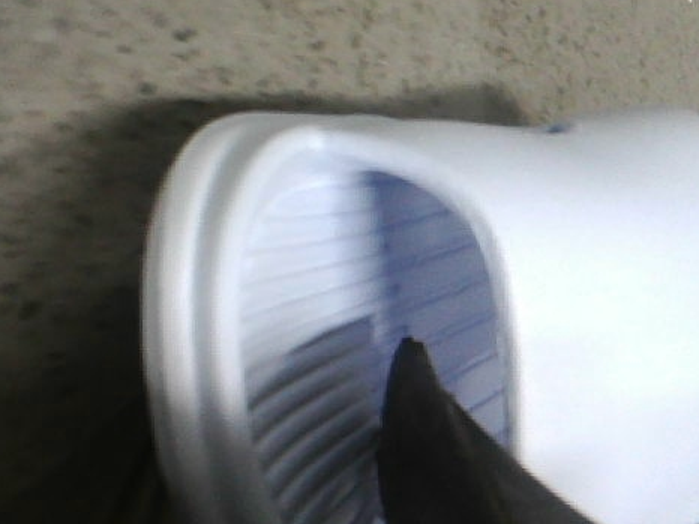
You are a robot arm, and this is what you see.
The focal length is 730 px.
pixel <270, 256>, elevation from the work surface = 19 mm
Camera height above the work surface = 110 mm
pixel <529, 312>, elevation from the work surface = 42 mm
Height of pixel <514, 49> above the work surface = 0 mm
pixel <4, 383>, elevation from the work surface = 0 mm
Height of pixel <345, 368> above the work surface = 18 mm
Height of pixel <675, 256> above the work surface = 52 mm
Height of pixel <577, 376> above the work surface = 45 mm
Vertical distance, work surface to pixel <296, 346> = 18 mm
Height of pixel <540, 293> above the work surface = 43 mm
